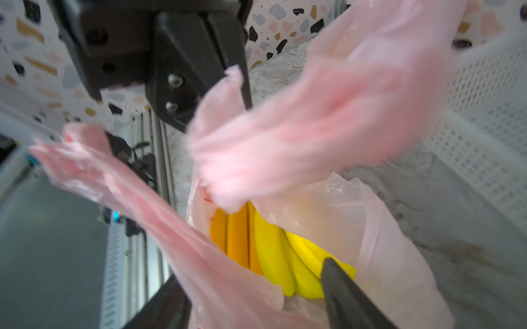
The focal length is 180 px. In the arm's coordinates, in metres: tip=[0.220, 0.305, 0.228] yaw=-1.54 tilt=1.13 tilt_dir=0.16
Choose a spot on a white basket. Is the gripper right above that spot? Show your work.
White basket: at (478, 139)
Spot straight below the gripper: (290, 292)
Error right in the image: about 0.226 m
Error up in the image: about 0.131 m
Image right, in the arm's axes = (cos(yaw), sin(yaw)) = (cos(-1.54), sin(-1.54)) = (0.031, -1.000)
Image up, in the arm's axes = (-sin(yaw), cos(yaw)) = (1.000, 0.031)
Move = error right * image right + error up * image up = 0.226 * (0.031, -1.000) + 0.131 * (1.000, 0.031) = (0.138, -0.222) m
Target = tip + move = (0.220, 0.305) + (0.138, -0.222) = (0.358, 0.083) m
Distance to move = sqrt(0.138^2 + (-0.222)^2) = 0.261 m
Lined up (within 0.02 m)? 0.261 >= 0.02, so no
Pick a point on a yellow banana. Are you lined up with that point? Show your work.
Yellow banana: at (308, 286)
Spot straight below the gripper: (290, 292)
Error right in the image: about 0.019 m
Error up in the image: about 0.005 m
Image right, in the arm's axes = (cos(yaw), sin(yaw)) = (cos(-1.54), sin(-1.54)) = (0.031, -1.000)
Image up, in the arm's axes = (-sin(yaw), cos(yaw)) = (1.000, 0.031)
Move = error right * image right + error up * image up = 0.019 * (0.031, -1.000) + 0.005 * (1.000, 0.031) = (0.006, -0.019) m
Target = tip + move = (0.220, 0.305) + (0.006, -0.019) = (0.226, 0.286) m
Distance to move = sqrt(0.006^2 + (-0.019)^2) = 0.01992 m
Lined up (within 0.02 m)? 0.01992 < 0.02, so yes
